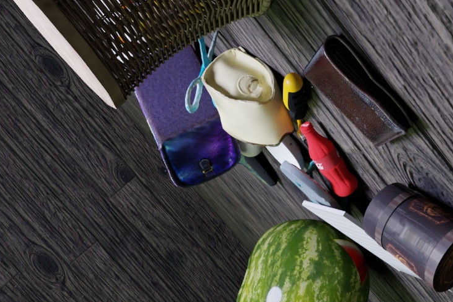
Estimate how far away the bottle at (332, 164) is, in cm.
77.1
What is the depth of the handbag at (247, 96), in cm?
79.4
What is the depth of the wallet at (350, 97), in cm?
57.9
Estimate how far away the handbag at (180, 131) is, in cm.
97.0
